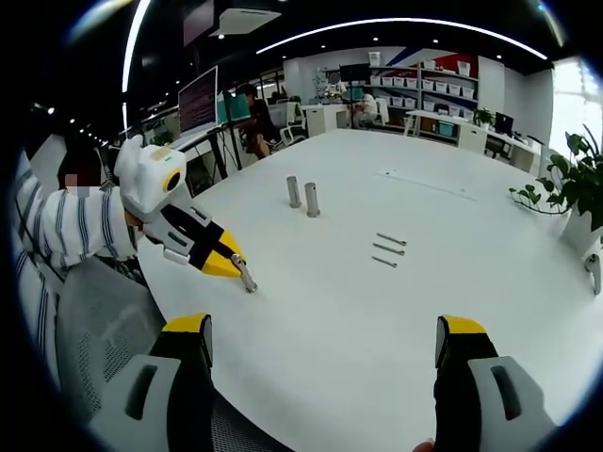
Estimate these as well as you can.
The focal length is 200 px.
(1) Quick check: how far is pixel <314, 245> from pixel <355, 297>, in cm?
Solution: around 11.5 cm
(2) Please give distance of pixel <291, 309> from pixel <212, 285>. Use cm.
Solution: around 13.4 cm
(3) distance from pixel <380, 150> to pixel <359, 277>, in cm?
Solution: around 60.6 cm
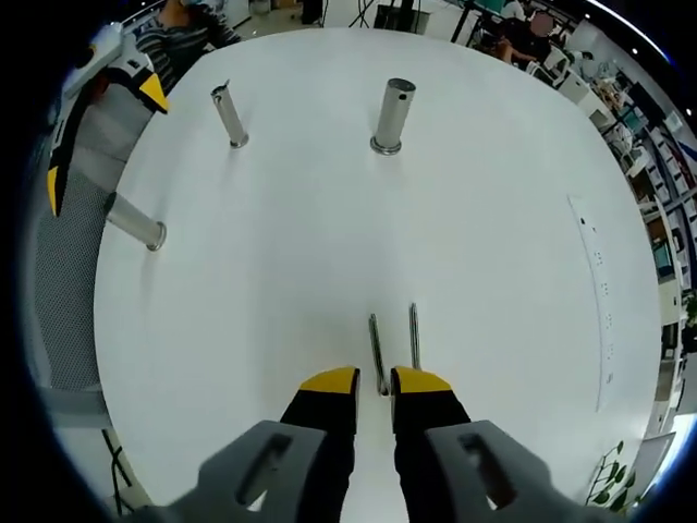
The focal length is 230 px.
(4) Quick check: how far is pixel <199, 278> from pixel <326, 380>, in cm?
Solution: around 11.5 cm
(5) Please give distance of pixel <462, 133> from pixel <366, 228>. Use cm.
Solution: around 15.8 cm
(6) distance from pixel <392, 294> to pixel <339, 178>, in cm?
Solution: around 9.4 cm
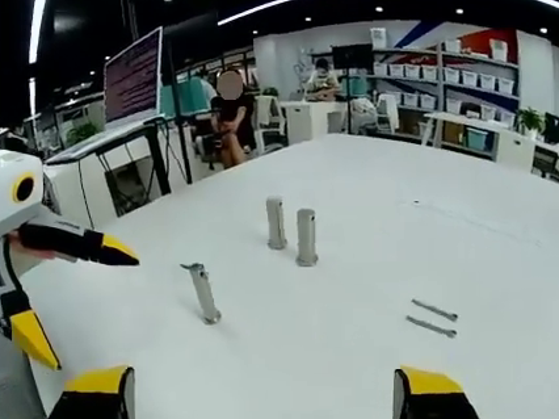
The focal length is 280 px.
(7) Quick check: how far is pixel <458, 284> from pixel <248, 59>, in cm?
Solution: around 675.8 cm
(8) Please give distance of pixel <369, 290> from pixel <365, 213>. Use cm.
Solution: around 18.8 cm
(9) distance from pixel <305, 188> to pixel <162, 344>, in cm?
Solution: around 40.5 cm
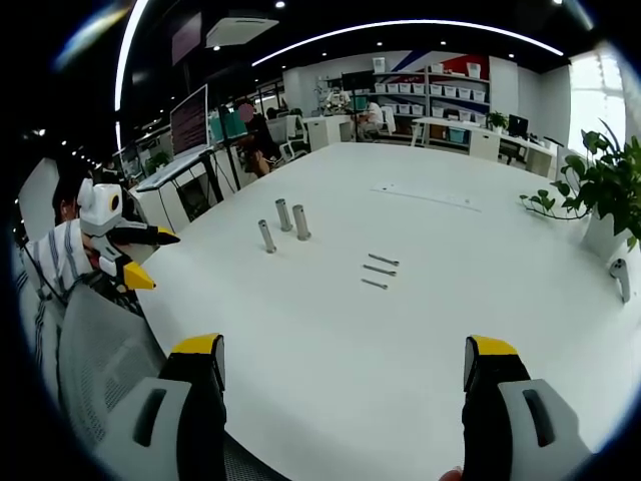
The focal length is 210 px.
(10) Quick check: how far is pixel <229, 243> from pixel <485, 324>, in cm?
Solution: around 47.7 cm
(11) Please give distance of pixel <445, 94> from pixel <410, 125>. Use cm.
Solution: around 124.8 cm
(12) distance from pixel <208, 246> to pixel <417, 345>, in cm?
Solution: around 44.7 cm
